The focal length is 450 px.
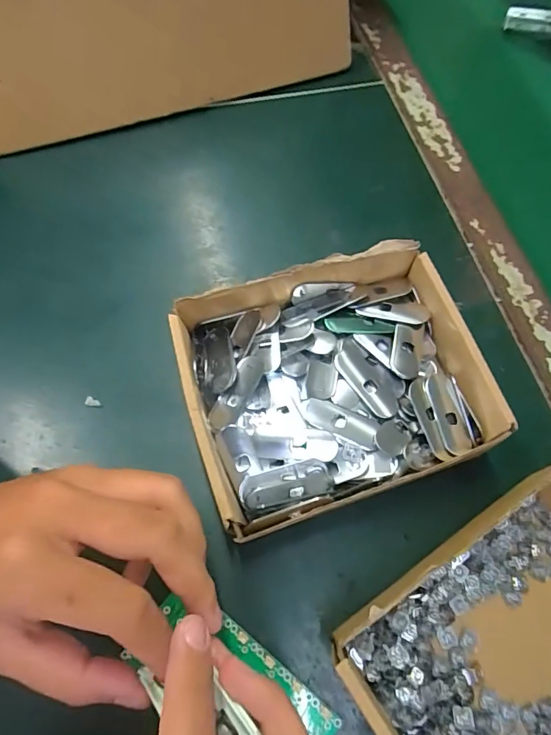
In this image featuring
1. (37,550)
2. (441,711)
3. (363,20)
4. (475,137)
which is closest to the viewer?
(37,550)

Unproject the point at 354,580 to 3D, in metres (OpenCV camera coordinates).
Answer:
(0.047, 0.126, 0.257)

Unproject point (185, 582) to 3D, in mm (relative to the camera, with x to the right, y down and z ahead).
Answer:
(-34, 83, 173)

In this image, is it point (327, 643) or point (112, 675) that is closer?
point (112, 675)

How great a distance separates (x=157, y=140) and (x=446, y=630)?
1.395 ft

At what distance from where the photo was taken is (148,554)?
0.17m

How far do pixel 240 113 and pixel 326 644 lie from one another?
1.390ft

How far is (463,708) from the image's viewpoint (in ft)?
0.72

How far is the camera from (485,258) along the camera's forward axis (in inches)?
13.65

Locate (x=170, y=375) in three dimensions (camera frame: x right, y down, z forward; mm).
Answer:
(-71, 6, 314)

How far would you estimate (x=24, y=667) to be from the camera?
0.553 feet

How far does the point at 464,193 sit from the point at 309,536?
1.008ft

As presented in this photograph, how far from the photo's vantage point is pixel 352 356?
28.2 cm

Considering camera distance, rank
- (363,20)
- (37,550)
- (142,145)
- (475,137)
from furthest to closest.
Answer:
(475,137) → (363,20) → (142,145) → (37,550)

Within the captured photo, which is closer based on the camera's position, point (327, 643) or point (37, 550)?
point (37, 550)

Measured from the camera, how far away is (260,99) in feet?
1.38

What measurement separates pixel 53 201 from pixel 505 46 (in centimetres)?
50.8

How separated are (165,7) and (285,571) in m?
0.45

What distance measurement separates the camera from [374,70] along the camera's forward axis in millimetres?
438

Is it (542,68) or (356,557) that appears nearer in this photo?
(356,557)

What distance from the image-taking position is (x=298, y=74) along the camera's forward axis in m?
0.41

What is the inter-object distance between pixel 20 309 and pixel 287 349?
0.20 m

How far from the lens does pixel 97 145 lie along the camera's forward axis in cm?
39.6
